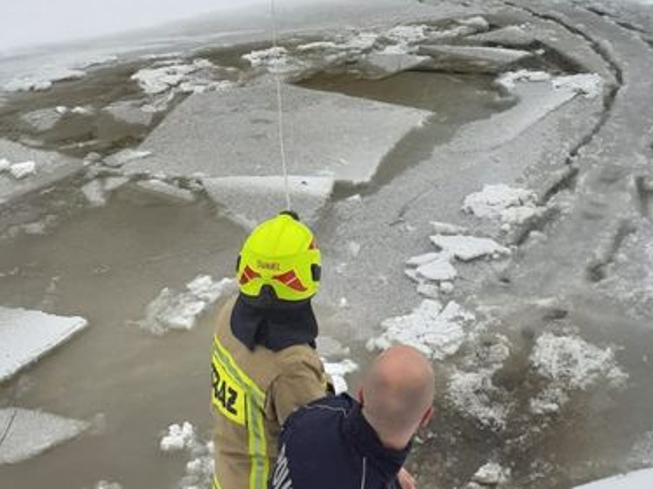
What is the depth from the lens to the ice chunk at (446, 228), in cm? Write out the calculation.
Edge pixels: (430, 226), (467, 231)
Physical size parallel to the image plane ≈ 22.8 cm
Size in pixels = sqrt((467 - 430)^2 + (231 - 226)^2) = 37 px
Focal length ≈ 870 px
Depth = focal length * physical size / size in pixels = 870 * 22.8 / 37 = 536.1 cm
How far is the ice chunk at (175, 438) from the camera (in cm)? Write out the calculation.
Edge pixels: (160, 438), (196, 438)
Physical size parallel to the image plane ≈ 15.3 cm
Size in pixels = 196 - 160 = 36 px
Depth = focal length * physical size / size in pixels = 870 * 15.3 / 36 = 369.8 cm
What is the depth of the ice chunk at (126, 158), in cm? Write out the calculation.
Edge pixels: (105, 165), (148, 150)
Physical size parallel to the image plane ≈ 33.7 cm
Size in pixels = sqrt((148 - 105)^2 + (165 - 150)^2) = 46 px
Depth = focal length * physical size / size in pixels = 870 * 33.7 / 46 = 637.4 cm
